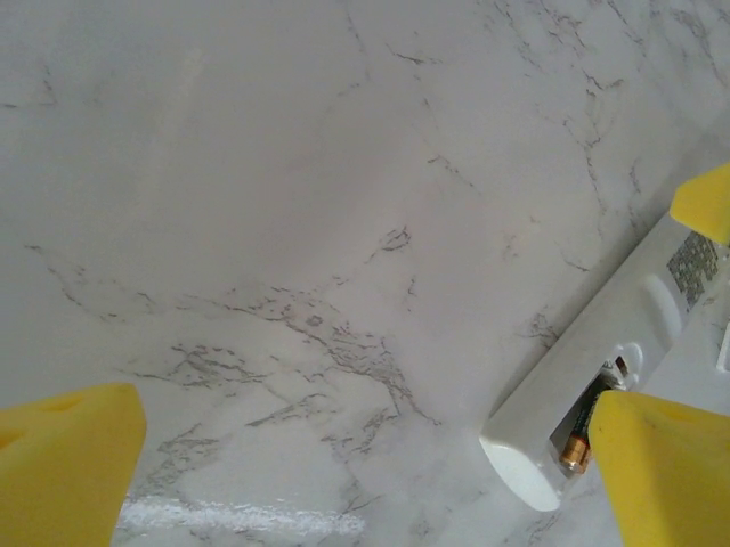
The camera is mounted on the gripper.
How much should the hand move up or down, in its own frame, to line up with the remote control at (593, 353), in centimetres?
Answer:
6.0 cm down
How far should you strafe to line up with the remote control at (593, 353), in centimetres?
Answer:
10.3 cm to the right
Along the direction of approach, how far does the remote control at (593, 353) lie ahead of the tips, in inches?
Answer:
3.6 in
